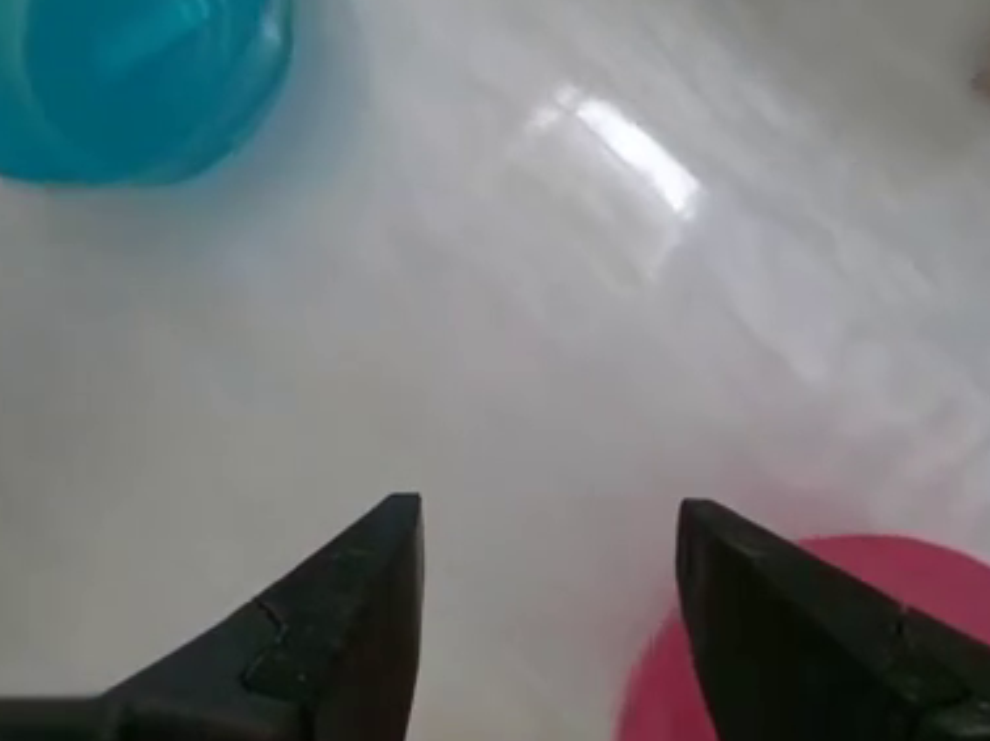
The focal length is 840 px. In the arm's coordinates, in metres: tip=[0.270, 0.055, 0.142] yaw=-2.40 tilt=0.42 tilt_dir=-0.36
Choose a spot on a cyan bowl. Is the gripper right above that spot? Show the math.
Cyan bowl: at (74, 30)
Going straight down, the gripper lands at: (608, 458)
Offset right in the picture ≈ -0.165 m
Offset up in the picture ≈ 0.134 m
Picture right, in the arm's axes = (cos(yaw), sin(yaw)) = (cos(-2.40), sin(-2.40)) = (-0.737, -0.675)
Picture up, in the arm's axes = (-sin(yaw), cos(yaw)) = (0.675, -0.737)
Move = offset right * picture right + offset up * picture up = -0.165 * (-0.737, -0.675) + 0.134 * (0.675, -0.737) = (0.212, 0.013) m
Target = tip + move = (0.270, 0.055) + (0.212, 0.013) = (0.482, 0.068) m
Length of the move = sqrt(0.212^2 + 0.013^2) = 0.212 m
Lined up (within 0.02 m)? 0.212 >= 0.02, so no
